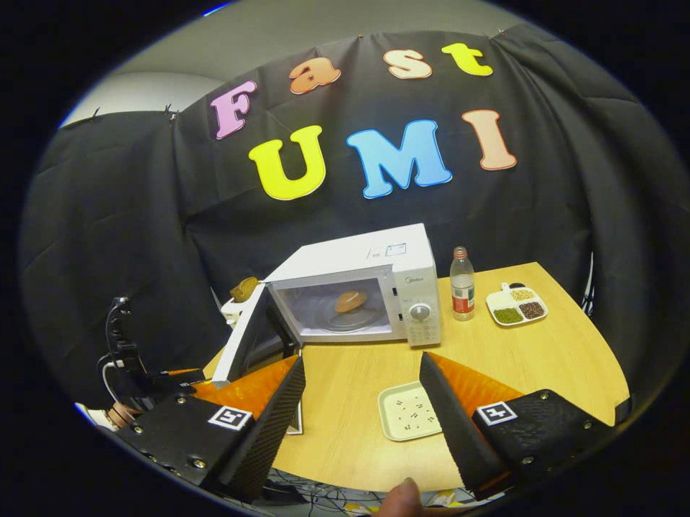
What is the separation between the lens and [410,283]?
42.4cm

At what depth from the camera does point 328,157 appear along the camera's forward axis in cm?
77.1

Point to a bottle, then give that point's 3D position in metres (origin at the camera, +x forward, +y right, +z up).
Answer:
[462,283], at (0.497, 0.280, -0.069)

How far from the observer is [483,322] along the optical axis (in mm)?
493

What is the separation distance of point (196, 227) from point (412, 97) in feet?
3.71

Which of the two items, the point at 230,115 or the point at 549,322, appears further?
the point at 230,115

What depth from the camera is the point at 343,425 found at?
0.33 meters

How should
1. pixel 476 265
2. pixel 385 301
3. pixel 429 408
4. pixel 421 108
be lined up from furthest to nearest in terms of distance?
pixel 476 265 > pixel 421 108 > pixel 385 301 > pixel 429 408

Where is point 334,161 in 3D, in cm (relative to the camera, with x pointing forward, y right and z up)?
(77.1, -4.2, 40.2)

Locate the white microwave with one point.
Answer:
(365, 287)

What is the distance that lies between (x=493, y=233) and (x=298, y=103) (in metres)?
0.95

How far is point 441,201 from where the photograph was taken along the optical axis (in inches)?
29.23

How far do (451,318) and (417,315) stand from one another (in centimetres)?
18.5

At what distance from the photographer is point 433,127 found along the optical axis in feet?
2.15

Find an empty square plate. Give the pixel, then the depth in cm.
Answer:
(410, 420), 30.5 cm

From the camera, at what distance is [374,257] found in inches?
19.97

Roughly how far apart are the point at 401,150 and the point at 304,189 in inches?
15.45

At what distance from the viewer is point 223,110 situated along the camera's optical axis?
29.34 inches

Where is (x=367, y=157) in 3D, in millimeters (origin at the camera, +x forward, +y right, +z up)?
(744, 76, 407)

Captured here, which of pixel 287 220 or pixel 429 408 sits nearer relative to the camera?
pixel 429 408
